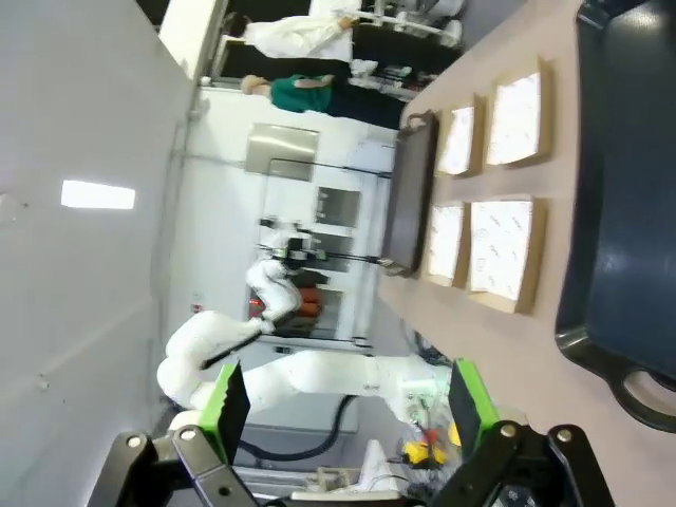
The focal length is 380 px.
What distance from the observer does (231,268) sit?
163.15 inches

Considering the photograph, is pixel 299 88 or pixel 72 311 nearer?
pixel 72 311

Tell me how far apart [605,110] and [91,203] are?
278.9cm

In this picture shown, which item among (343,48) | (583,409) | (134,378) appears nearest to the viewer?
(583,409)

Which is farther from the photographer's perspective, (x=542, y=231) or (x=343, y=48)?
(x=343, y=48)

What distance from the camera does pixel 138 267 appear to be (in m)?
3.300

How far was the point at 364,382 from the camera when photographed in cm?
95.7

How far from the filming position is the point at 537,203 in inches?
16.63

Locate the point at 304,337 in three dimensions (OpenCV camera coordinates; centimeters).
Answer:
(-37.5, 80.7, 408.3)

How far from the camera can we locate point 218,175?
157.85 inches

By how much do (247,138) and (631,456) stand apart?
426.4 cm

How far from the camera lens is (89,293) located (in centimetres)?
238.8

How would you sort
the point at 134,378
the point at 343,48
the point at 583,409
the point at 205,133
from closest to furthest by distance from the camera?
the point at 583,409 → the point at 343,48 → the point at 134,378 → the point at 205,133

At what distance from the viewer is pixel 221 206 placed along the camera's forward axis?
4.054 meters

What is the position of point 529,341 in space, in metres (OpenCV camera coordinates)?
(0.233, 0.096, 0.423)

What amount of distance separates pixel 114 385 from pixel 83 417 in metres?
0.604

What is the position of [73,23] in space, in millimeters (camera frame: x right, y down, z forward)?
(-1472, -1324, 1443)

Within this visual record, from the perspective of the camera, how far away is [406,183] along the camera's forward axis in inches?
37.77

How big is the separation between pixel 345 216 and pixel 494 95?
372.1 cm

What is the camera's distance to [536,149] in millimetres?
417

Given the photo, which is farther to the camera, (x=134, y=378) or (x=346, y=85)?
(x=134, y=378)

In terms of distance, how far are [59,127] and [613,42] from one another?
7.878 ft

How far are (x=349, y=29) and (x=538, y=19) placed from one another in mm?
2033
